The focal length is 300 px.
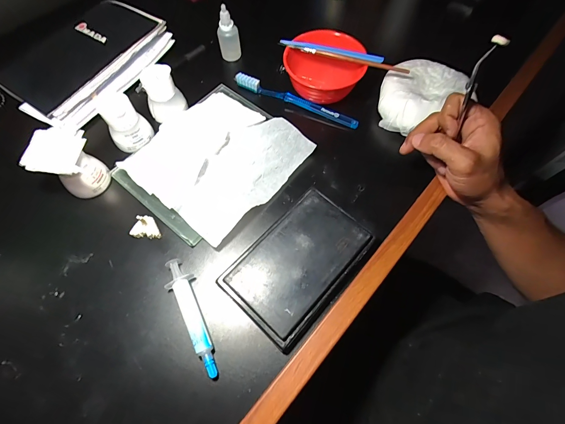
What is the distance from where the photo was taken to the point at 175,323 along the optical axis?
30.9cm

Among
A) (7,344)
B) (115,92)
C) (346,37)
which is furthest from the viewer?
(346,37)

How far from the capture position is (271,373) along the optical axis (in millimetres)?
288

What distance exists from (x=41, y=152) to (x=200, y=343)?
10.18 inches

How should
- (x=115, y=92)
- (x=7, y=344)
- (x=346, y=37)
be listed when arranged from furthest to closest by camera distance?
1. (x=346, y=37)
2. (x=115, y=92)
3. (x=7, y=344)

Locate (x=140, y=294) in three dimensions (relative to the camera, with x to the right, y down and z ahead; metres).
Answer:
(-0.151, 0.088, 0.319)

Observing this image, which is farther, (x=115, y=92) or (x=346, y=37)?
(x=346, y=37)

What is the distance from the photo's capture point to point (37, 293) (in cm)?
31.7

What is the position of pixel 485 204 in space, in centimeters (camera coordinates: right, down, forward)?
(22.1, -0.8, 32.6)

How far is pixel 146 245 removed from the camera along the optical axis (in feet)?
1.11

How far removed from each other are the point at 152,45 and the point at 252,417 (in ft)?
1.65

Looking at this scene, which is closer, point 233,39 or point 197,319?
point 197,319

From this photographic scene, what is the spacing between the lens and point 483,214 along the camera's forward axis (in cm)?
34.3

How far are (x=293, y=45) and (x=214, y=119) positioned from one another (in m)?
0.15

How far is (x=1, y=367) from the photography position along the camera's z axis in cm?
28.8

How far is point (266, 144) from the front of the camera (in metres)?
0.38

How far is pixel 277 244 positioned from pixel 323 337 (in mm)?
104

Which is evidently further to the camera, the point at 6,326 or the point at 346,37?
the point at 346,37

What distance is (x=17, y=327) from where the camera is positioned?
302mm

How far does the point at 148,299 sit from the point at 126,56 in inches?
13.24

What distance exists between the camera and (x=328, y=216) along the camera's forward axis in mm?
334

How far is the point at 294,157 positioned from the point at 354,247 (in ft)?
0.47

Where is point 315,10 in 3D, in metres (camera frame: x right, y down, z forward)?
(0.070, -0.418, 0.622)
